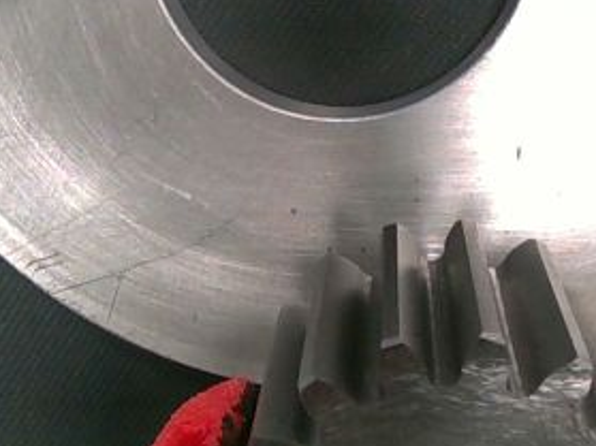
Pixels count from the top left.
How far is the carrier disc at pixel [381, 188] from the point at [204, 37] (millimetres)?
Just about 33 mm.
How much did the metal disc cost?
Can't tell from the photo.
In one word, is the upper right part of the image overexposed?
Yes
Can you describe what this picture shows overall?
A scratched, silvery metal disc with a round opening fills most of the view, with a dark, finely textured surface behind it. Thick grey metal gear teeth stand out near the bottom right, and part of a red object shows at the bottom edge.
